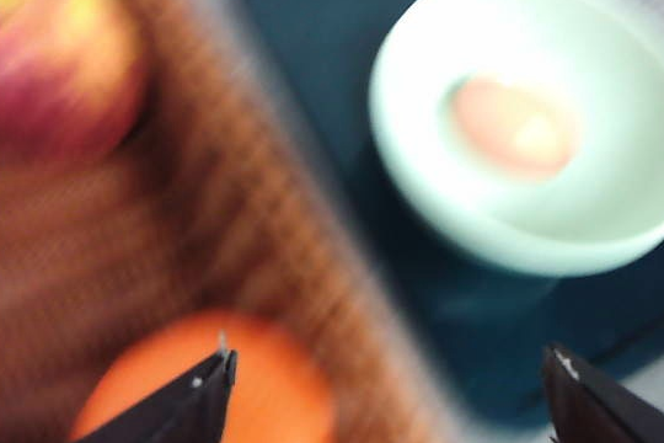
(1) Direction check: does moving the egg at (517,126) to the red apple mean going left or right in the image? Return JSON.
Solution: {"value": "left"}
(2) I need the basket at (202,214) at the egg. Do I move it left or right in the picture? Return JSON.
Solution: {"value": "right"}
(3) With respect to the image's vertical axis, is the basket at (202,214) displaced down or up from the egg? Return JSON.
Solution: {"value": "down"}
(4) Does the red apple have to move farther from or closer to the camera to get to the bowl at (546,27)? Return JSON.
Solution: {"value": "farther"}
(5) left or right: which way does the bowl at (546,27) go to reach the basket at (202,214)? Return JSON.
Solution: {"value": "left"}
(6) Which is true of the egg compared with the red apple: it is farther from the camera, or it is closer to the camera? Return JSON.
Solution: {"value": "farther"}
